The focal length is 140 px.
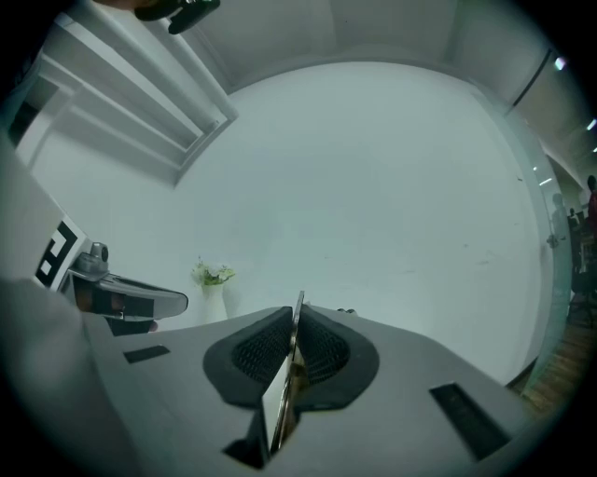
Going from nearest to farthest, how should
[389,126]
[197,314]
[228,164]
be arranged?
[389,126] → [197,314] → [228,164]

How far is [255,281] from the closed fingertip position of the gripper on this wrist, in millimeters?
475

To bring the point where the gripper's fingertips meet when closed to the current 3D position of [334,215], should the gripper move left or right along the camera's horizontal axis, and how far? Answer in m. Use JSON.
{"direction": "right", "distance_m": 0.138}

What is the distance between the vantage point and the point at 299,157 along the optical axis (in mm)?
579

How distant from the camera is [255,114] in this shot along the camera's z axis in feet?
2.41

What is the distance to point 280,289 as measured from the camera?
503 mm

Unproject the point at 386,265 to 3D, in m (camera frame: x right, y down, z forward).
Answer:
(0.297, 0.098, 0.424)

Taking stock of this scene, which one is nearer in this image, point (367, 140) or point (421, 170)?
point (421, 170)

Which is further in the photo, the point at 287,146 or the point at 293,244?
the point at 287,146

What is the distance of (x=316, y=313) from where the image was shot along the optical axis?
0.09 meters

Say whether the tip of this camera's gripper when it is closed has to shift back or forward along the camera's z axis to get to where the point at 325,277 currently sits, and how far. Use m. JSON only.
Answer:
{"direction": "forward", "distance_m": 0.364}

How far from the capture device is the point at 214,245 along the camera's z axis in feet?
2.02

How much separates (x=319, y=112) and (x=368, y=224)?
2.145ft

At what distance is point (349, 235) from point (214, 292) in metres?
0.49

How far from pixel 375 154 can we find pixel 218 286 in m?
0.78

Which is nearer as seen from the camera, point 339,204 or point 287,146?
point 339,204

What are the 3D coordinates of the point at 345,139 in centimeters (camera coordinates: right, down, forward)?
(21.1, -43.4, 54.1)

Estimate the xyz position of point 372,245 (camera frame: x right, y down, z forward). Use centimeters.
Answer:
(25.3, 3.2, 44.7)

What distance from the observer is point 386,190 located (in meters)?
0.46

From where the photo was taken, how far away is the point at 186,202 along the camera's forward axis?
745 mm

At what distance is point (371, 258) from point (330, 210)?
0.735 ft

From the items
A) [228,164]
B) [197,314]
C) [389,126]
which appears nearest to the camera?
[389,126]

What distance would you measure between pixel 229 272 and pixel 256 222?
251mm

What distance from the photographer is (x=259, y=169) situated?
625 millimetres

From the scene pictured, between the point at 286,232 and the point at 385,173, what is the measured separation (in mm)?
453

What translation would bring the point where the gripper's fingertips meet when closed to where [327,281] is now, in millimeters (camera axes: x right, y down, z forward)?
(108, 105, 359)

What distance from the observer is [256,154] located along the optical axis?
0.65m
